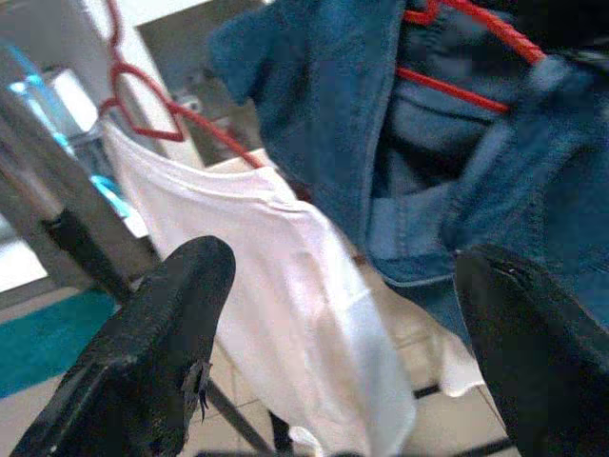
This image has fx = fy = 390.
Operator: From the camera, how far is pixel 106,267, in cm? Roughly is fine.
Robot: about 39 cm
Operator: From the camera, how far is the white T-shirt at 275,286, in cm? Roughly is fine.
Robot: about 31 cm
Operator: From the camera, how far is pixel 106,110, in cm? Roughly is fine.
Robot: about 35 cm
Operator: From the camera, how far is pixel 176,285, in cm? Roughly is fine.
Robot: about 7 cm
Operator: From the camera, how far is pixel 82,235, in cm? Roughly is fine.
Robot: about 37 cm
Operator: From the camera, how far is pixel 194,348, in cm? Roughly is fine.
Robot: about 8 cm
